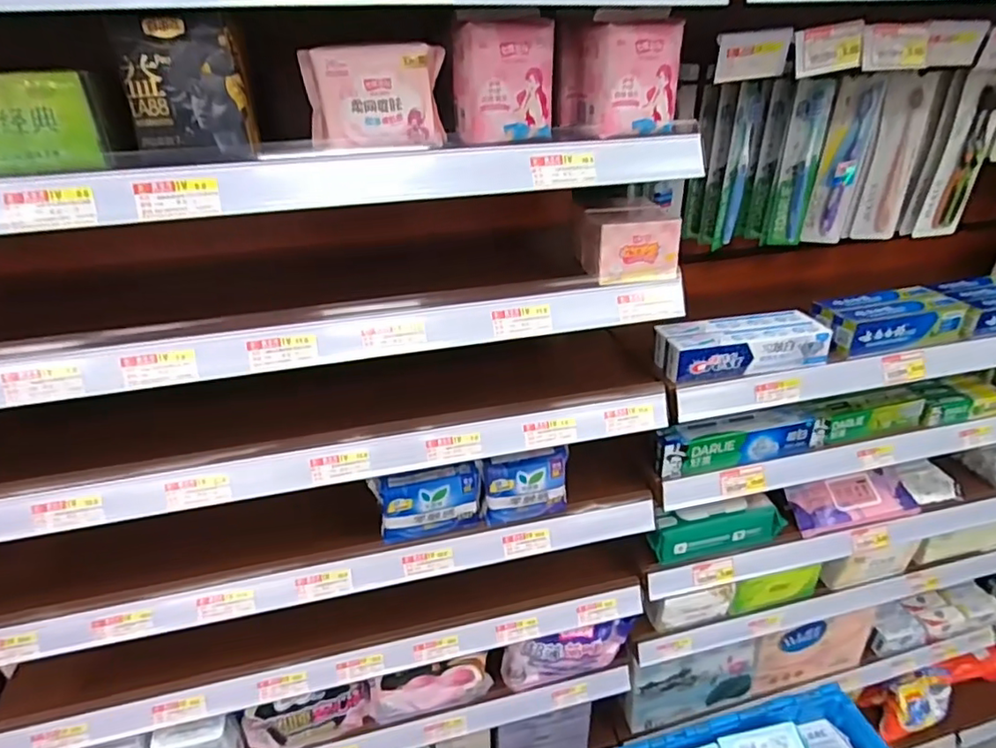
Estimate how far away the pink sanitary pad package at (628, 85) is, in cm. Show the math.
Endpoints: (556, 77), (679, 77)
Physical span ≈ 12.5 cm
Apparent span = 679 - 556 = 123 px
Focal length ≈ 580 px
Distance from the camera = focal length × physical span / apparent span = 580 × 12.5 / 123 = 58.9 cm
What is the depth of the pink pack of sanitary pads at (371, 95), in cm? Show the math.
Endpoints: (297, 58), (444, 58)
Physical span ≈ 13.1 cm
Apparent span = 444 - 297 = 147 px
Distance from the camera = focal length × physical span / apparent span = 580 × 13.1 / 147 = 51.7 cm
